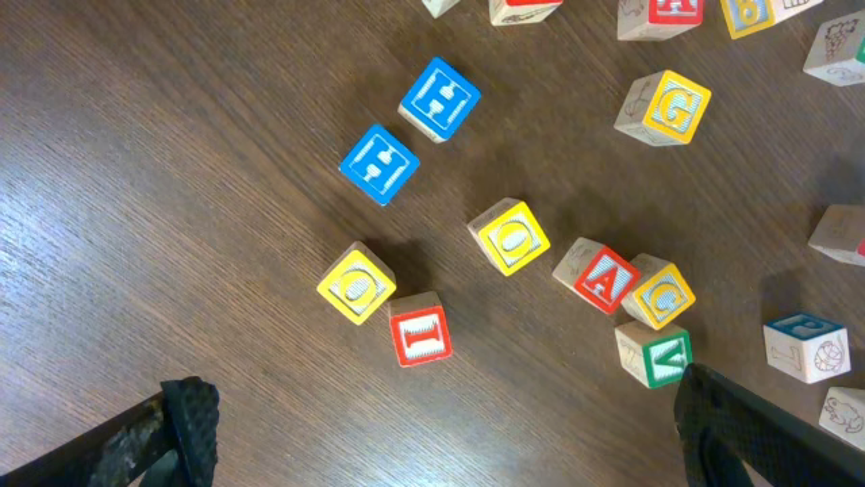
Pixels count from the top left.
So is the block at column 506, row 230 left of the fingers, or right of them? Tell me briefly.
Right for the block at column 506, row 230.
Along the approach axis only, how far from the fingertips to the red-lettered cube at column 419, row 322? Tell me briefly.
123 mm along the approach axis.
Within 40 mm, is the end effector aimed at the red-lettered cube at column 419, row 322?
No.
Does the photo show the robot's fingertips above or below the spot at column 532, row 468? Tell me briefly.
The robot's fingertips appear above the spot at column 532, row 468 in the photo.
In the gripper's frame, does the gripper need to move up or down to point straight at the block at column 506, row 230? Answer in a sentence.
It's down.
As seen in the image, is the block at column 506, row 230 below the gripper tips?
No.
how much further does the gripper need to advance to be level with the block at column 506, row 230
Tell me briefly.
About 143 mm, forward only.
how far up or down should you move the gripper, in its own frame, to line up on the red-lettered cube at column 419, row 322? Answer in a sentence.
Move the gripper 70 mm down.
